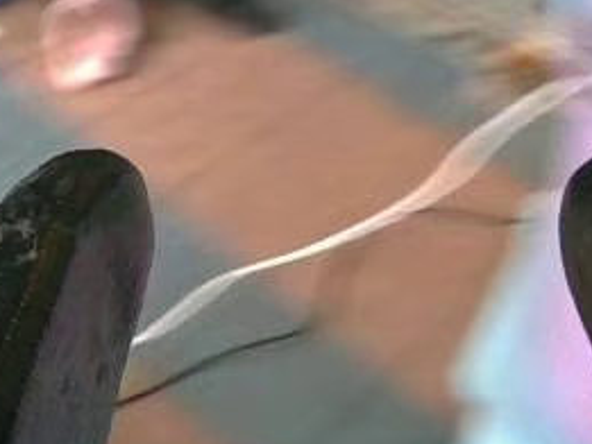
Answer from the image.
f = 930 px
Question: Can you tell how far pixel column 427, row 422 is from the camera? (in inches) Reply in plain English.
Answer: Pixel column 427, row 422 sits 38.2 in from the camera.

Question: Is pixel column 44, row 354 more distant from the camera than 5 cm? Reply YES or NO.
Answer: YES

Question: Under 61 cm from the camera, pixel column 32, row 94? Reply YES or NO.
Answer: NO

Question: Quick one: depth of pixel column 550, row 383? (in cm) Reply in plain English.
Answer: In camera coordinates, pixel column 550, row 383 has a depth of 64.2 cm.

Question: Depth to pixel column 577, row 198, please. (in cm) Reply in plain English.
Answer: The estimated depth of pixel column 577, row 198 from the camera is 10.6 cm.

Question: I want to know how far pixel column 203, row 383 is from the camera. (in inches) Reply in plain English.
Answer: The range from the camera to pixel column 203, row 383 is 38.8 in.

